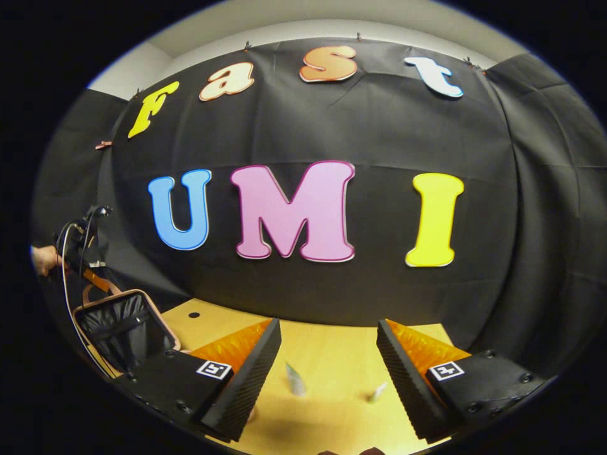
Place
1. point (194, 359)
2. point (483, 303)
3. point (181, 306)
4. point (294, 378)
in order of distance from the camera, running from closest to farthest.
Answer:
point (194, 359)
point (294, 378)
point (483, 303)
point (181, 306)

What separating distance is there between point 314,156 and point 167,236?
646mm

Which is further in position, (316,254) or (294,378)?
(316,254)

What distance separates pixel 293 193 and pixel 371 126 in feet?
1.019

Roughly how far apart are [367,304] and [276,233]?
0.385 metres

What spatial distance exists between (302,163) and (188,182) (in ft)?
1.329

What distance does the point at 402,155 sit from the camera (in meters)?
0.473

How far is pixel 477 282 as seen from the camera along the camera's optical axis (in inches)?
18.92

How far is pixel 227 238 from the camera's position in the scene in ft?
2.054

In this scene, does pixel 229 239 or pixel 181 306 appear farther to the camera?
pixel 181 306

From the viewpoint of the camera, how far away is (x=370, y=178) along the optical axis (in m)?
0.501

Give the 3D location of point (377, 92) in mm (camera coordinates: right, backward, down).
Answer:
(206, -451, -471)

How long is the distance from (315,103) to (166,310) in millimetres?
1227

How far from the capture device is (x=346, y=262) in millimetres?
561

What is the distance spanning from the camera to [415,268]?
1.709 ft

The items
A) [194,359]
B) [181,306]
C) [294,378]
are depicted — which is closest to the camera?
[194,359]

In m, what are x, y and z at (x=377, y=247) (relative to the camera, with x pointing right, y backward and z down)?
(0.204, -0.532, 0.064)

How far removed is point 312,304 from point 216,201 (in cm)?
50.0

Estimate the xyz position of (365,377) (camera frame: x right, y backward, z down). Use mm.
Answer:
(154, -391, 465)

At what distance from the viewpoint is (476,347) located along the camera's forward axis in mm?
481

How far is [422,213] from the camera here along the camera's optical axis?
487 mm

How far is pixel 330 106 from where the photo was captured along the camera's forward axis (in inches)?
19.24

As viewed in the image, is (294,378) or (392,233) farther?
(392,233)
